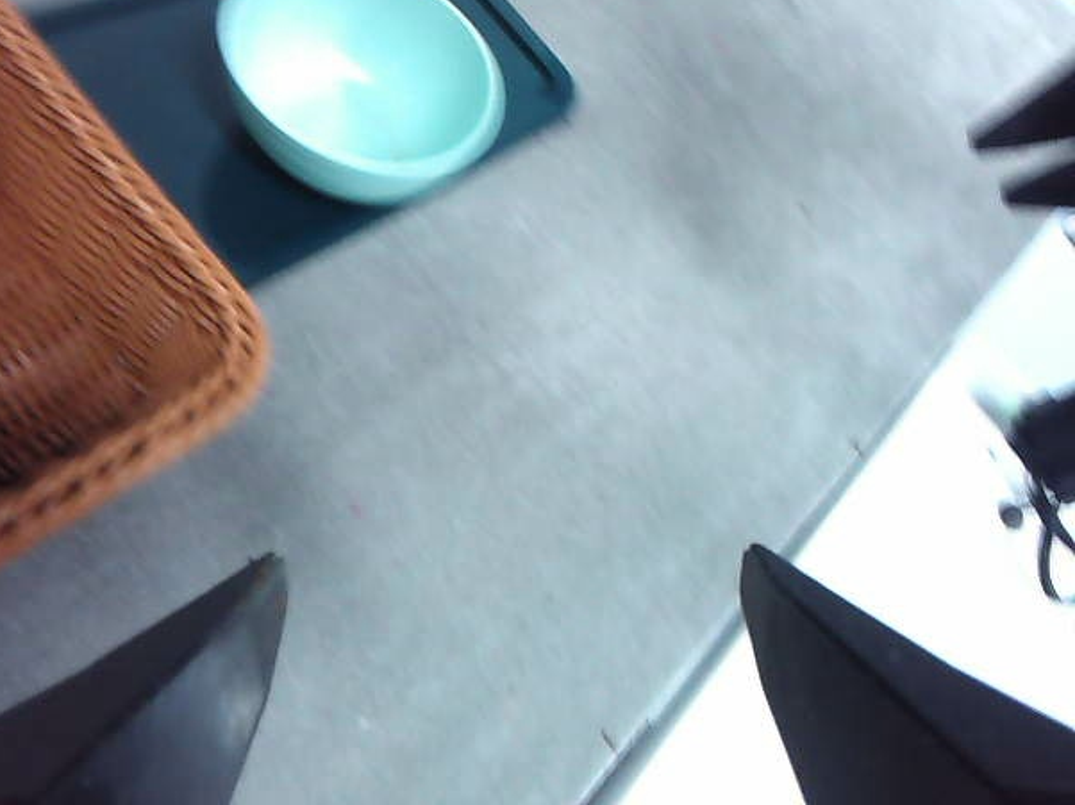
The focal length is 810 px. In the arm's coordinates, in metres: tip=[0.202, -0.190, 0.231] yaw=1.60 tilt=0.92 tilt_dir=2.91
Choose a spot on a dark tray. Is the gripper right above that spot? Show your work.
Dark tray: at (140, 47)
Spot straight below the gripper: (337, 732)
Error right in the picture: about -0.125 m
Error up in the picture: about 0.287 m
Picture right, in the arm's axes = (cos(yaw), sin(yaw)) = (cos(1.60), sin(1.60)) = (-0.029, 1.000)
Picture up, in the arm's axes = (-sin(yaw), cos(yaw)) = (-1.000, -0.029)
Move = error right * picture right + error up * picture up = -0.125 * (-0.029, 1.000) + 0.287 * (-1.000, -0.029) = (-0.283, -0.133) m
Goal = tip + move = (0.202, -0.190) + (-0.283, -0.133) = (-0.081, -0.323) m
Distance to move = sqrt((-0.283)^2 + (-0.133)^2) = 0.313 m
Lined up (within 0.02 m)? 0.313 >= 0.02, so no
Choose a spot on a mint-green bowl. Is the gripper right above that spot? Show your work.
Mint-green bowl: at (366, 82)
Spot straight below the gripper: (337, 732)
Error right in the picture: about -0.021 m (measured parallel to the ground, though from here the point appears right of the landing spot)
Error up in the picture: about 0.300 m
Picture right, in the arm's axes = (cos(yaw), sin(yaw)) = (cos(1.60), sin(1.60)) = (-0.029, 1.000)
Picture up, in the arm's axes = (-sin(yaw), cos(yaw)) = (-1.000, -0.029)
Move = error right * picture right + error up * picture up = -0.021 * (-0.029, 1.000) + 0.300 * (-1.000, -0.029) = (-0.299, -0.030) m
Goal = tip + move = (0.202, -0.190) + (-0.299, -0.030) = (-0.097, -0.220) m
Distance to move = sqrt((-0.299)^2 + (-0.030)^2) = 0.301 m
Lined up (within 0.02 m)? 0.301 >= 0.02, so no
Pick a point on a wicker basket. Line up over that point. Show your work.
Wicker basket: at (116, 341)
Spot straight below the gripper: (337, 732)
Error right in the picture: about -0.101 m
Error up in the picture: about 0.131 m
Picture right, in the arm's axes = (cos(yaw), sin(yaw)) = (cos(1.60), sin(1.60)) = (-0.029, 1.000)
Picture up, in the arm's axes = (-sin(yaw), cos(yaw)) = (-1.000, -0.029)
Move = error right * picture right + error up * picture up = -0.101 * (-0.029, 1.000) + 0.131 * (-1.000, -0.029) = (-0.128, -0.105) m
Goal = tip + move = (0.202, -0.190) + (-0.128, -0.105) = (0.074, -0.295) m
Distance to move = sqrt((-0.128)^2 + (-0.105)^2) = 0.166 m
Lined up before the move (within 0.02 m)? 0.166 >= 0.02, so no
